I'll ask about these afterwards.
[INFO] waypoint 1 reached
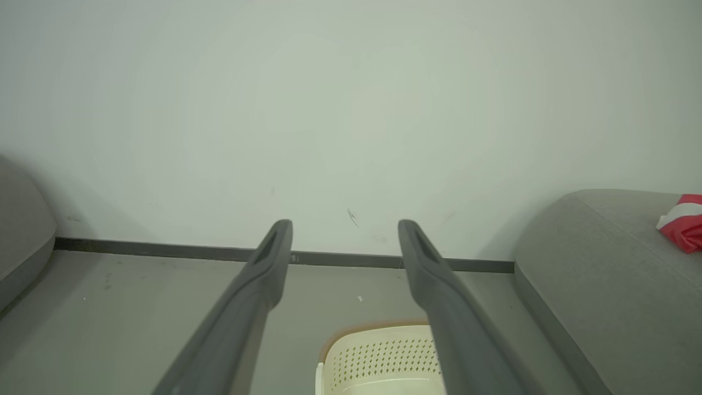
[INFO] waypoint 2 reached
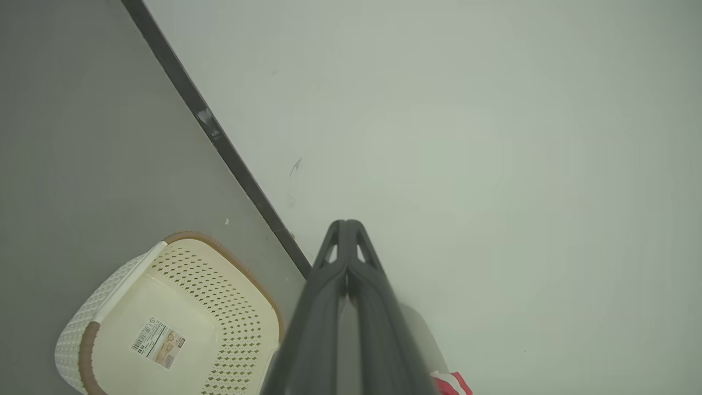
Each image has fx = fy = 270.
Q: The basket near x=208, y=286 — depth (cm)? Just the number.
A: 46.7
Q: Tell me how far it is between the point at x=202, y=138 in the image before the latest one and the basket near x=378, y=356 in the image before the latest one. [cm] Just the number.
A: 55.5
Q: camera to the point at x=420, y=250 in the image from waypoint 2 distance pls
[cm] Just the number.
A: 71.6
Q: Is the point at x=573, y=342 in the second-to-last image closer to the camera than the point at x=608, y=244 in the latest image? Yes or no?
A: yes
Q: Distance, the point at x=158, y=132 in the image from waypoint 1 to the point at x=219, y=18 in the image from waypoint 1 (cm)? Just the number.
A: 27.0
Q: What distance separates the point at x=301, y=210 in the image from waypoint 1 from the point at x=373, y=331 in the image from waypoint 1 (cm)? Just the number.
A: 33.3
